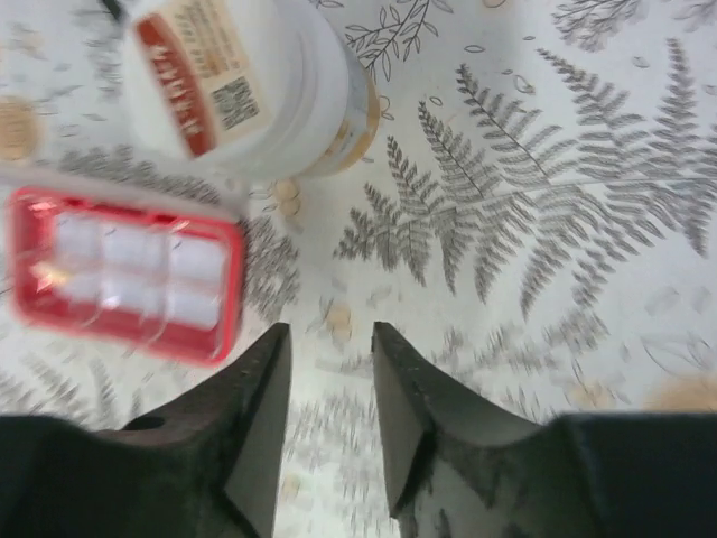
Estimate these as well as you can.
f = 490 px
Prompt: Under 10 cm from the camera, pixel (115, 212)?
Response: No.

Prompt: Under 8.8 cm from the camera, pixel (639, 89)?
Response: No.

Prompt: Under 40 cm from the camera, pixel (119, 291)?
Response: Yes.

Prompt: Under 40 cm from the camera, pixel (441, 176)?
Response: Yes.

